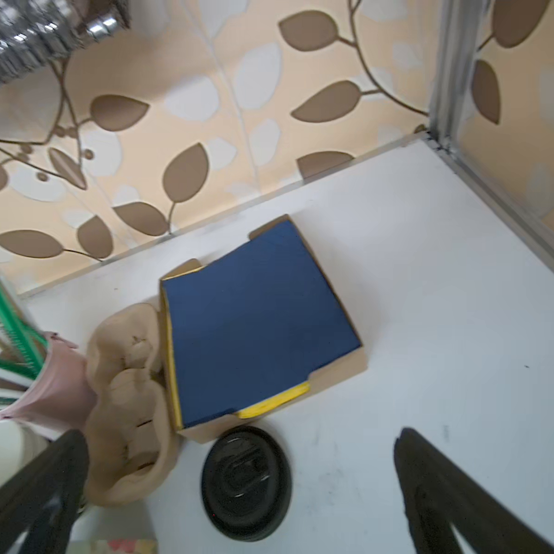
Operator: What's the approach distance from the fingertips to the black lid? Roughly is fine.
Robot: 123 mm
Operator: Say the move that gets the fingers lined up with the black lid. Roughly is fine.
Robot: right 8 mm, then down 209 mm
